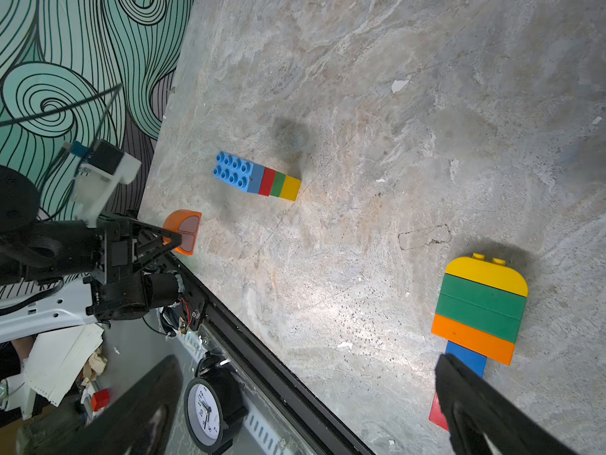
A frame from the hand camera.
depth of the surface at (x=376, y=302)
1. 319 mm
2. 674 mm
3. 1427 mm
1. 319 mm
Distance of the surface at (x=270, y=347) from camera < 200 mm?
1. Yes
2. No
2. No
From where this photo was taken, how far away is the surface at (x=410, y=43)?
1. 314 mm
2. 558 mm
1. 314 mm
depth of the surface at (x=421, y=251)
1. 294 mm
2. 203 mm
1. 294 mm
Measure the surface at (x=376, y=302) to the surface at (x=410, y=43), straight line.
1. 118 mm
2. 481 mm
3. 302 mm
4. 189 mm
3. 302 mm
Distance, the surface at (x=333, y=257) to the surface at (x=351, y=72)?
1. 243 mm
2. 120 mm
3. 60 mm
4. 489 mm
1. 243 mm
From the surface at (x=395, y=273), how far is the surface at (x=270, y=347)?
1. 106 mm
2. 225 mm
2. 225 mm
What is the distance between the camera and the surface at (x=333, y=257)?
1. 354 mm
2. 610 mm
1. 354 mm
